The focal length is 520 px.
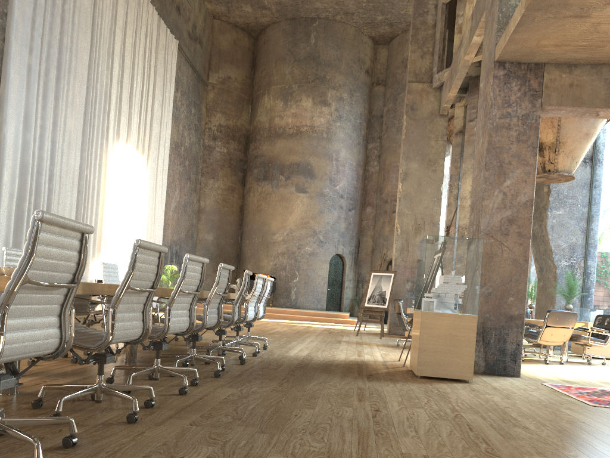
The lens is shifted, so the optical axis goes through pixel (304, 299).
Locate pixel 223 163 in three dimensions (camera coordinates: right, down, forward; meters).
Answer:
(-3.32, -5.52, 21.23)

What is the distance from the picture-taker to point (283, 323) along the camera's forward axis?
1500cm

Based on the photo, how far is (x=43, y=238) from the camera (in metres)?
2.05

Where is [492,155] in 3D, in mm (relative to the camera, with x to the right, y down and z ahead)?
(2308, -1779, 6450)

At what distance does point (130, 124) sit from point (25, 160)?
15.2 feet

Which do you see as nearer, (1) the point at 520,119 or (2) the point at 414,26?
(1) the point at 520,119

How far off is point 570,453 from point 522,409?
131 centimetres

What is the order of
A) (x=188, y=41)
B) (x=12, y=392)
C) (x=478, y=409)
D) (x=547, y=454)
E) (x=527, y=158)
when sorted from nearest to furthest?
(x=547, y=454), (x=12, y=392), (x=478, y=409), (x=527, y=158), (x=188, y=41)

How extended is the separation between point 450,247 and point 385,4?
38.7m

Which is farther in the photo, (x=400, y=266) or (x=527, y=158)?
(x=400, y=266)

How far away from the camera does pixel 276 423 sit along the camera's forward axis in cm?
317

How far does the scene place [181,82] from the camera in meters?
17.9

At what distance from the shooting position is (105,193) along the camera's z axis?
1282cm

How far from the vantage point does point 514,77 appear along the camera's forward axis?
6.43 m

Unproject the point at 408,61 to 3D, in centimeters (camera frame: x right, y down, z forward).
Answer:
(269, -614, 1352)

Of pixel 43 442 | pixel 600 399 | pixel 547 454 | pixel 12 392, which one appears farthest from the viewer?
pixel 600 399

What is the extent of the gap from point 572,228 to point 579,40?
24.9 feet

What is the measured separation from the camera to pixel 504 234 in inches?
253

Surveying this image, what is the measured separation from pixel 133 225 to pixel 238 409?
12268 millimetres

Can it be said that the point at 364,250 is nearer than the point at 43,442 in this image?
No

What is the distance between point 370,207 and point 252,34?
874 cm

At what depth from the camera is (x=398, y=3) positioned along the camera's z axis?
61.6ft

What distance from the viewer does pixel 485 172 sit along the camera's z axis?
6462 millimetres
